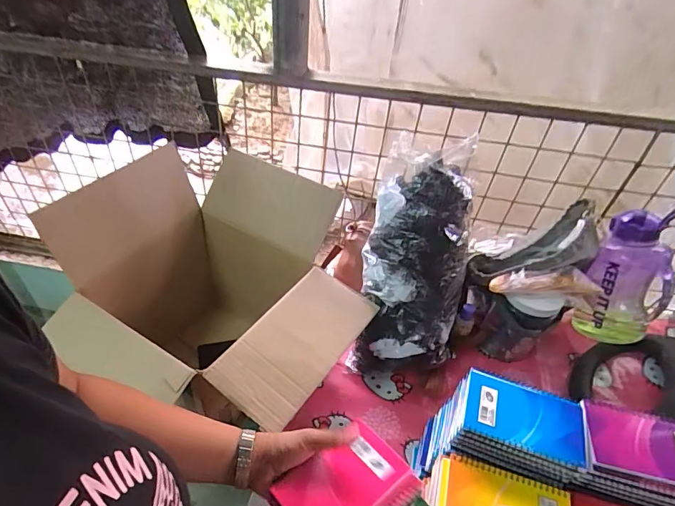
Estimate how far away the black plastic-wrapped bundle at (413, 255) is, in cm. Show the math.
Endpoints: (404, 139), (383, 372)
Actual size: about 40.0 cm
Apparent size = sqrt((404 - 383)^2 + (372 - 139)^2) = 234 px
Focal length: about 420 px
Depth = focal length * actual size / apparent size = 420 * 40.0 / 234 = 71.8 cm
